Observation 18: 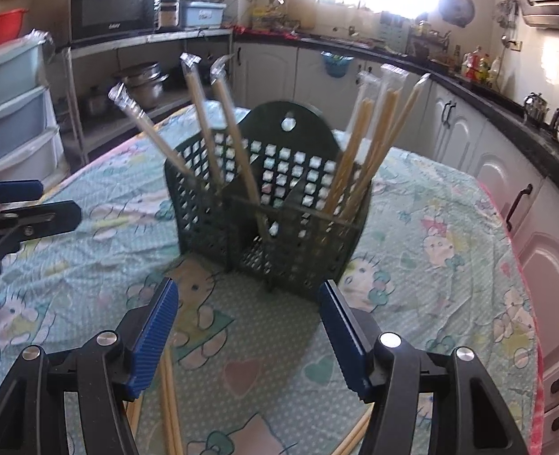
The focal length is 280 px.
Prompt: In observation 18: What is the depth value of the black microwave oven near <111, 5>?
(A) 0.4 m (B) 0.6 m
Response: B

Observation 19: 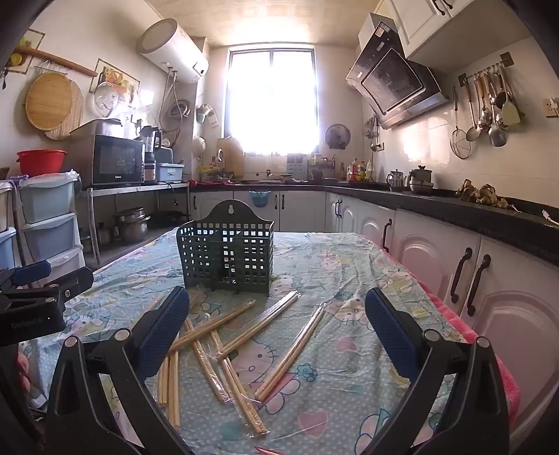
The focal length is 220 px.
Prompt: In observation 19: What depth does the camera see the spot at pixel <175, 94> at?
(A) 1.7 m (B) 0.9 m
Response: A

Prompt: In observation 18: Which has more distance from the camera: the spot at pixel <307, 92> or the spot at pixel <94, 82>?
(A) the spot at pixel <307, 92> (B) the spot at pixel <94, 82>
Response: A

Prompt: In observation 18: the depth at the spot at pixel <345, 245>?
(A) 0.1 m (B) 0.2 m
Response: B

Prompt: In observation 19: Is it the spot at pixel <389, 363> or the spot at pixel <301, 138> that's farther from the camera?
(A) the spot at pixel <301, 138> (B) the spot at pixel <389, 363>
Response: A

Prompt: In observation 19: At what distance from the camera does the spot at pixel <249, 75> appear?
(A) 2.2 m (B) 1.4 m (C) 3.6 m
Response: A

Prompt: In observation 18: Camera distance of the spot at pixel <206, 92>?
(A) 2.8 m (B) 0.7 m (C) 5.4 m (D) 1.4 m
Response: D

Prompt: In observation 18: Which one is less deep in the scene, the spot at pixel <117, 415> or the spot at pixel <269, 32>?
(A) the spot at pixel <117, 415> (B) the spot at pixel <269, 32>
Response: A

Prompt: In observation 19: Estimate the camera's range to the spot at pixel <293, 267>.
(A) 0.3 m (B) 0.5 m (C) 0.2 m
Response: B

